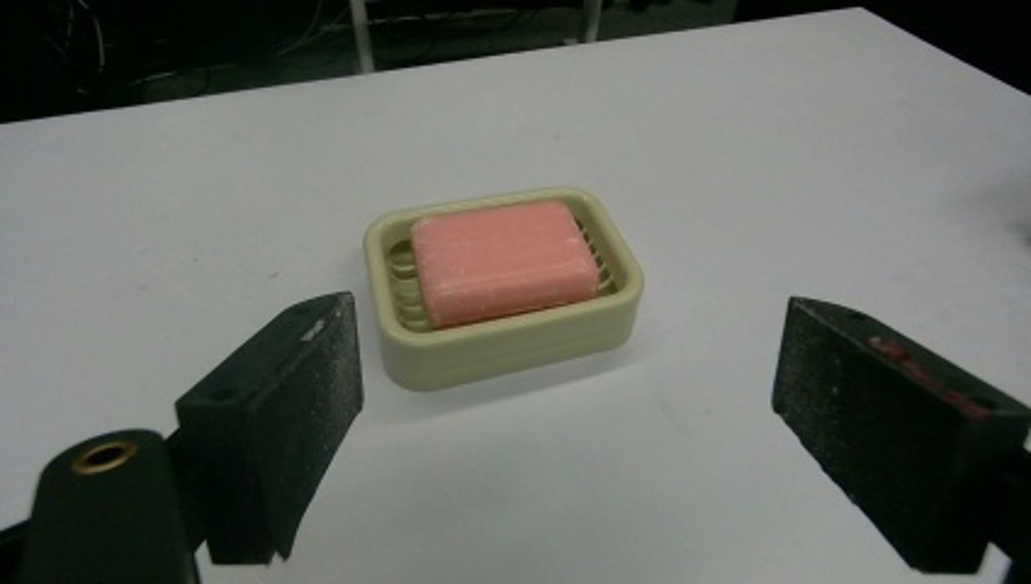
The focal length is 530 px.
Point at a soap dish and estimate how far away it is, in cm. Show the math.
Position in the image: (434, 358)
Edges: (376, 307), (635, 263)
Span in pixels = sqrt((635 - 376)**2 + (307 - 263)**2) = 263 px
Real span ~ 11.9 cm
Distance from the camera = focal length * real span / span in pixels = 530 * 11.9 / 263 = 24.0 cm
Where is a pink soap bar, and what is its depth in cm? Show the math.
Position in the image: (506, 264)
Edges: (418, 275), (585, 245)
Span in pixels = sqrt((585 - 418)**2 + (275 - 245)**2) = 170 px
Real span ~ 7.5 cm
Distance from the camera = focal length * real span / span in pixels = 530 * 7.5 / 170 = 23.4 cm
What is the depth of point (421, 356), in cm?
21.8
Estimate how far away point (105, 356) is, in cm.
23.7
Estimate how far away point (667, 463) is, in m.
0.22
